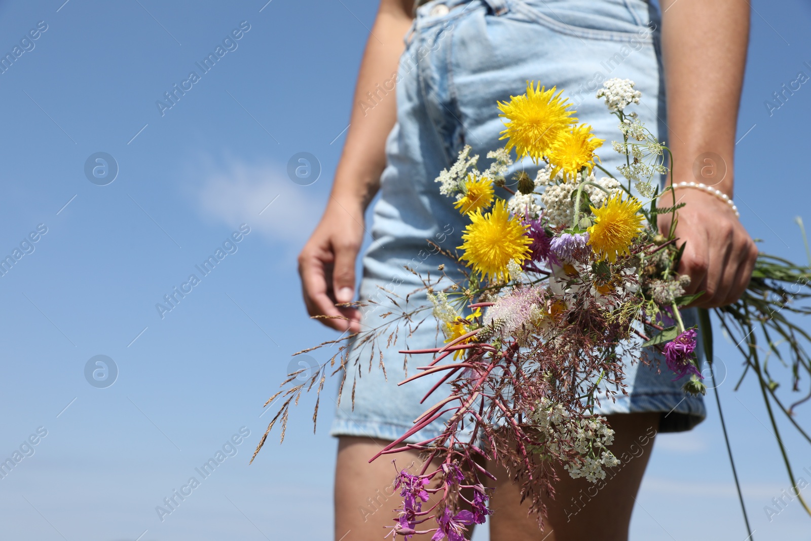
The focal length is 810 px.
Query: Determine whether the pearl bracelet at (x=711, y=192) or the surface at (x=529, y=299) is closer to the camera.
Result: The surface at (x=529, y=299)
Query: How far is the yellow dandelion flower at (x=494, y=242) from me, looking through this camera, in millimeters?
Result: 569 mm
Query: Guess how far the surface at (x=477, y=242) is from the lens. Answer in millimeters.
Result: 575 mm
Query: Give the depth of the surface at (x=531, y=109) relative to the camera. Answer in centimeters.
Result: 58.3 cm
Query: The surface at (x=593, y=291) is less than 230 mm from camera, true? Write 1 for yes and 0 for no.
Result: 0
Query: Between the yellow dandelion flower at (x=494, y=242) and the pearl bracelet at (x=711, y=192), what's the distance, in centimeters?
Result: 20.2 cm
